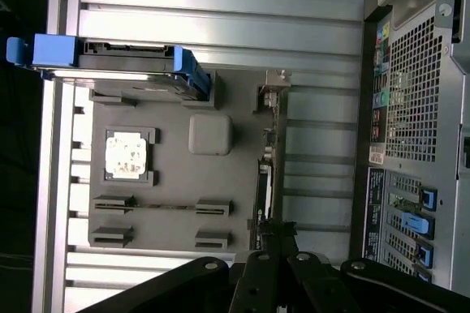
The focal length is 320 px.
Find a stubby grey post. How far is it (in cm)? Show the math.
Position in the image: (211, 135)
Edges: (188, 133), (231, 135)
Apparent size = √((231 − 188)² + (135 − 133)²) = 43 px
True size ≈ 3.0 cm
Depth = focal length × true size ÷ apparent size = 320 × 3.0 ÷ 43 = 22.3 cm
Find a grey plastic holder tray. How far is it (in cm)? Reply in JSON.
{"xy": [175, 175], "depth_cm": 36.1}
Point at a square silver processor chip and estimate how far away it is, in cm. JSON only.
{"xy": [127, 155], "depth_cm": 34.5}
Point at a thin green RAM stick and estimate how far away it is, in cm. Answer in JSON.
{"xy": [162, 206], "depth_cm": 35.0}
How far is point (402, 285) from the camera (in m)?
0.091
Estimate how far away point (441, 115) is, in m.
0.223
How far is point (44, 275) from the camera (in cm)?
36.9
